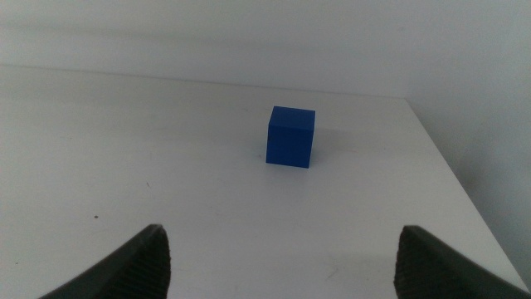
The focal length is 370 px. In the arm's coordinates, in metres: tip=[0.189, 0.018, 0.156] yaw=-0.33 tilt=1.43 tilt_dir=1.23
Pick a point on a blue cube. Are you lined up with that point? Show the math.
Blue cube: pixel (291, 136)
Spot straight below the gripper: below the image
Offset right in the image ≈ 0.028 m
Offset up in the image ≈ 0.289 m
Image right, in the arm's axes = (cos(yaw), sin(yaw)) = (cos(-0.33), sin(-0.33)) = (0.946, -0.324)
Image up, in the arm's axes = (-sin(yaw), cos(yaw)) = (0.324, 0.946)
Move = offset right * image right + offset up * image up = 0.028 * (0.946, -0.324) + 0.289 * (0.324, 0.946) = (0.120, 0.264) m
New position = tip + move = (0.189, 0.018) + (0.120, 0.264) = (0.309, 0.282) m
Length of the move = sqrt(0.120^2 + 0.264^2) = 0.290 m
Lined up (within 0.02 m)? 0.290 >= 0.02, so no
